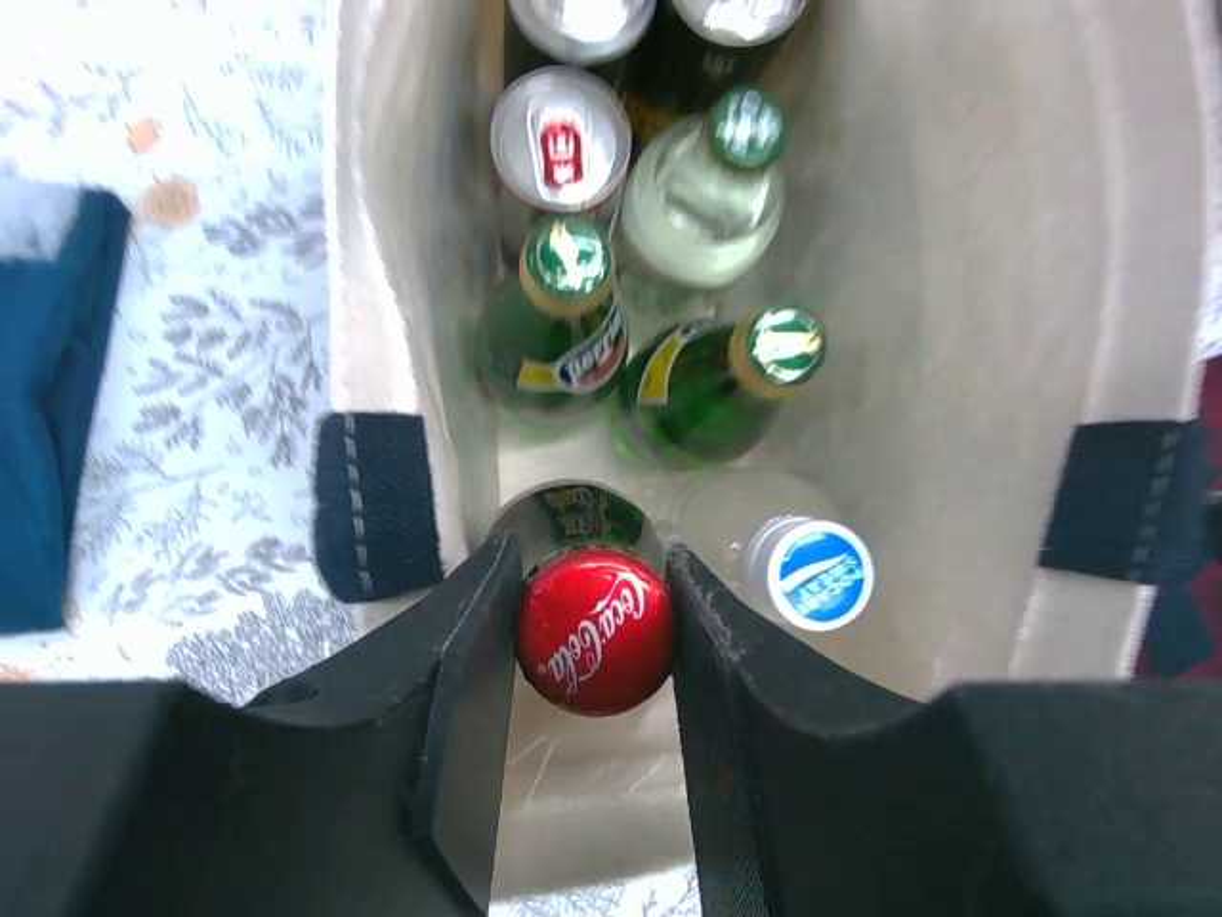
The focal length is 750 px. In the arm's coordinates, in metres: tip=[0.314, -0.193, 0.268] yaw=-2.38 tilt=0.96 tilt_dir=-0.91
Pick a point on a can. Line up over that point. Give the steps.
Can: at (579, 33)
Spot straight below the gripper: (589, 555)
Gap right in the image ~ 0.008 m
Gap up in the image ~ 0.179 m
Image right, in the arm's axes = (cos(yaw), sin(yaw)) = (cos(-2.38), sin(-2.38)) = (-0.724, -0.690)
Image up, in the arm's axes = (-sin(yaw), cos(yaw)) = (0.690, -0.724)
Move = gap right * image right + gap up * image up = 0.008 * (-0.724, -0.690) + 0.179 * (0.690, -0.724) = (0.118, -0.135) m
Goal = tip + move = (0.314, -0.193) + (0.118, -0.135) = (0.432, -0.328) m
Length of the move = sqrt(0.118**2 + (-0.135)**2) = 0.179 m
Lined up to begin with (within 0.02 m)? 0.179 >= 0.02, so no
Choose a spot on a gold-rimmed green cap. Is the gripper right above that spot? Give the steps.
Gold-rimmed green cap: at (566, 268)
Spot straight below the gripper: (589, 555)
Gap right in the image ~ 0.000 m
Gap up in the image ~ 0.080 m
Image right, in the arm's axes = (cos(yaw), sin(yaw)) = (cos(-2.38), sin(-2.38)) = (-0.724, -0.690)
Image up, in the arm's axes = (-sin(yaw), cos(yaw)) = (0.690, -0.724)
Move = gap right * image right + gap up * image up = 0.000 * (-0.724, -0.690) + 0.080 * (0.690, -0.724) = (0.055, -0.058) m
Goal = tip + move = (0.314, -0.193) + (0.055, -0.058) = (0.369, -0.251) m
Length of the move = sqrt(0.055**2 + (-0.058)**2) = 0.080 m
Lined up (within 0.02 m)? 0.080 >= 0.02, so no
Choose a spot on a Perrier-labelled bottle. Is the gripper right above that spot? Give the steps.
Perrier-labelled bottle: at (701, 392)
Spot straight below the gripper: (589, 555)
Gap right in the image ~ 0.055 m
Gap up in the image ~ 0.055 m
Image right, in the arm's axes = (cos(yaw), sin(yaw)) = (cos(-2.38), sin(-2.38)) = (-0.724, -0.690)
Image up, in the arm's axes = (-sin(yaw), cos(yaw)) = (0.690, -0.724)
Move = gap right * image right + gap up * image up = 0.055 * (-0.724, -0.690) + 0.055 * (0.690, -0.724) = (-0.002, -0.078) m
Goal = tip + move = (0.314, -0.193) + (-0.002, -0.078) = (0.312, -0.271) m
Length of the move = sqrt((-0.002)**2 + (-0.078)**2) = 0.078 m
Lined up (within 0.02 m)? 0.078 >= 0.02, so no
